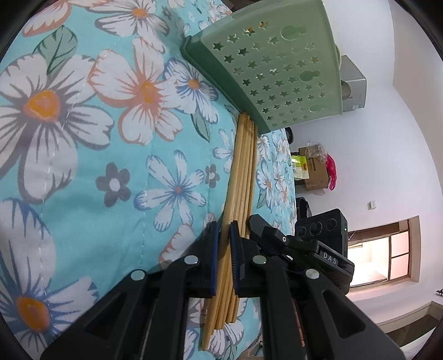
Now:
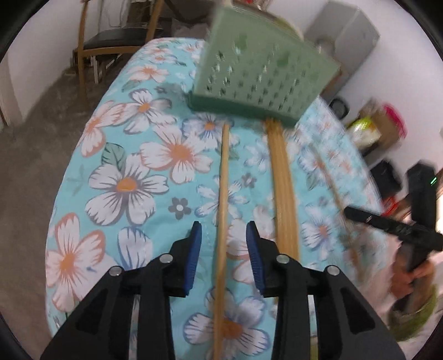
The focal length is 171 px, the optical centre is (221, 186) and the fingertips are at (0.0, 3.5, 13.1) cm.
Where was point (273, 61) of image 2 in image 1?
[300, 69]
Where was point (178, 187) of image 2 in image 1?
[124, 147]
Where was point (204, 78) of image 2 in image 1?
[225, 32]
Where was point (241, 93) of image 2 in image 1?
[243, 73]
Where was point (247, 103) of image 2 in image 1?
[240, 86]
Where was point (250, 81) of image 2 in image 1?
[263, 70]
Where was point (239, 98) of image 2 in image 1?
[238, 77]
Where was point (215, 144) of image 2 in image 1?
[193, 109]
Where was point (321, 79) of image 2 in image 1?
[320, 113]
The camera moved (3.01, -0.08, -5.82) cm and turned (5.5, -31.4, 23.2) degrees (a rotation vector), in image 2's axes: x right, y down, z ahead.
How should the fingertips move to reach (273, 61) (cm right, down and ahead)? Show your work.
Match in image 1: (300, 69)
Lens distortion: large, but it has little effect on this depth
Corrected for the turn = (300, 69) rotated by (-5.5, 31.4, -23.2) degrees = (366, -1)
Parallax in x = 366 - 273 = 93 px
Pixels from centre = 366 - 221 = 145 px
Depth = (focal length · move right - pixels from centre · move ahead) / parallax = (171 · 3.01 - 145 · (-5.82)) / 93 = (514.71 - (-843.9)) / 93 = 1358.61 / 93 = 14.6 cm
Right of the camera ≈ 5.7 cm
Down from the camera ≈ -13.9 cm
From the fingertips = (right, down, depth) - fingertips = (5.7, -13.9, 14.6) - (0.0, 3.5, 13.1) = (5.7, -17.4, 1.5) cm
Between the fingers? no
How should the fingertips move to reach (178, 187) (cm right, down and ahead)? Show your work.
Match in image 1: (124, 147)
Lens distortion: too large to triangulate
Depth ≈ 13.9 cm
Right of the camera = (x - centre x) · depth / focal length = (178 - 221) · 13.9 / 171 = -3.5 cm
Down from the camera = (y - centre y) · depth / focal length = (187 - 186) · 13.9 / 171 = 0.1 cm
From the fingertips = (right, down, depth) - fingertips = (-3.5, 0.1, 13.9) - (0.0, 3.5, 13.1) = (-3.5, -3.4, 0.8) cm
Between the fingers? no
